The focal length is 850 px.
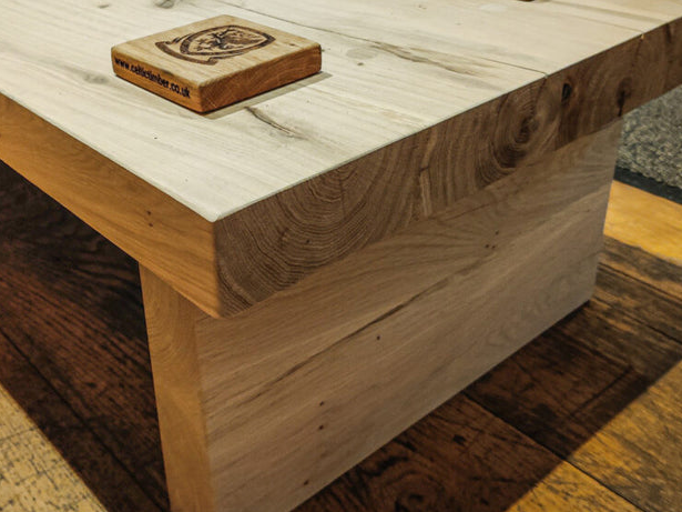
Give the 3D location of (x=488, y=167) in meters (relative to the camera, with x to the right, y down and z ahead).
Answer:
(0.11, -0.06, 0.62)

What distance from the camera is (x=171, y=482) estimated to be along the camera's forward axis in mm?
735

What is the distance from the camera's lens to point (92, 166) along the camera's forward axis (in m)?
0.55

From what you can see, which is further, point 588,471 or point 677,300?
point 677,300

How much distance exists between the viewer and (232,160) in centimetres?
52

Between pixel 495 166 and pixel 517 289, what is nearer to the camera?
pixel 495 166

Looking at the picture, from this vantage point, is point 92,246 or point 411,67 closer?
point 411,67

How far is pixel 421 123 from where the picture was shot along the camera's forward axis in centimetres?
56

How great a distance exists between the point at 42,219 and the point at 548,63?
0.83m

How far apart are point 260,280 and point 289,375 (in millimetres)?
204

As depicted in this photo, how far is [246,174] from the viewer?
50cm

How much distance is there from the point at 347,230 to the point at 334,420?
0.91 ft

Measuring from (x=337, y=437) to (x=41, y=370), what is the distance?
0.36m

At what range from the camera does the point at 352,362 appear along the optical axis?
0.75 m

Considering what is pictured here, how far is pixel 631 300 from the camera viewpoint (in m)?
1.06

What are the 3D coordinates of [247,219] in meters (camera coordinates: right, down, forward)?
(-0.05, -0.02, 0.47)

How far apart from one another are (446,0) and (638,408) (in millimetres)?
446

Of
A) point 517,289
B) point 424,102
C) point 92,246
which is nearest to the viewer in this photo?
point 424,102

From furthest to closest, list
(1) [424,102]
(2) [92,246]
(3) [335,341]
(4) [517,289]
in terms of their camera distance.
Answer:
(2) [92,246] > (4) [517,289] > (3) [335,341] > (1) [424,102]

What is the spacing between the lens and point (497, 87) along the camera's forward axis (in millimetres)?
612

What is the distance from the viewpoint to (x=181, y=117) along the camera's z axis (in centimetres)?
58

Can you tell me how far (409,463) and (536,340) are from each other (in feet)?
0.82

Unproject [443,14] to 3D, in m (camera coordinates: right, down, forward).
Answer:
(0.09, -0.22, 0.77)
